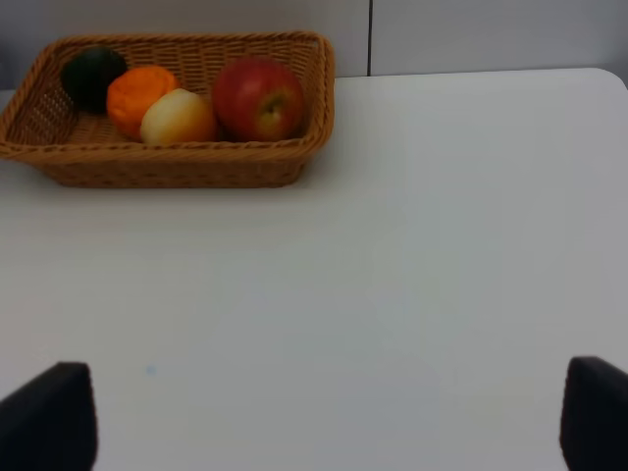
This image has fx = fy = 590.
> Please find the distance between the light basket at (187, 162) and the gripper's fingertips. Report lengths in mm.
407mm
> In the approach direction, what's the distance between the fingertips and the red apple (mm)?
435mm
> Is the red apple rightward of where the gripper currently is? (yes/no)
no
